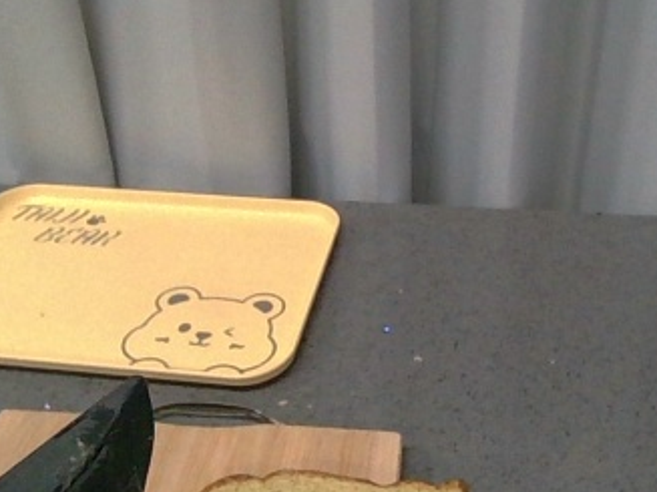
| measured depth of the surface at (428, 322) | 22.6 in |
| pixel of the tray | (97, 280) |
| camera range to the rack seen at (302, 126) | not visible |
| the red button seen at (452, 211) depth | no red button in this image |
| the surface at (473, 55) camera distance | 26.2 in |
